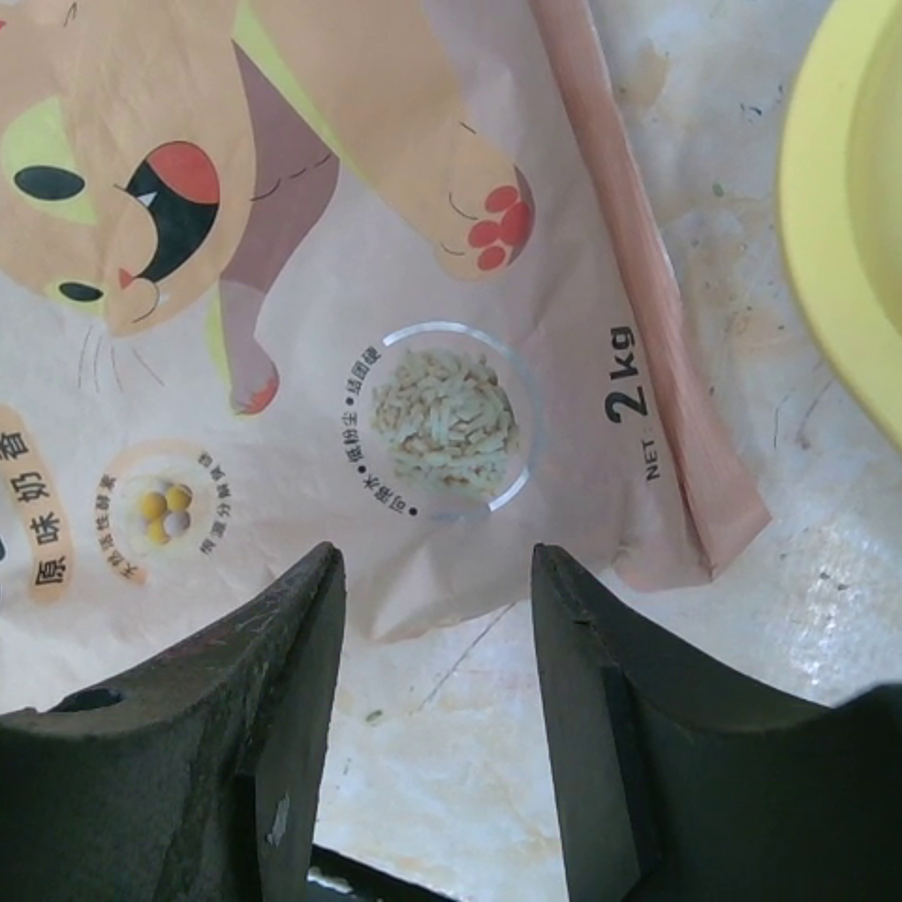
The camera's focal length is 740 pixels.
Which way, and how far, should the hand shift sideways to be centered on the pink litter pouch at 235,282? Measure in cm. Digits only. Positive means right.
-5.1

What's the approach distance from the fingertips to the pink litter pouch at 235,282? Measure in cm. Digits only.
6.8

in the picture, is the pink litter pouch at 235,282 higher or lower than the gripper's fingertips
higher

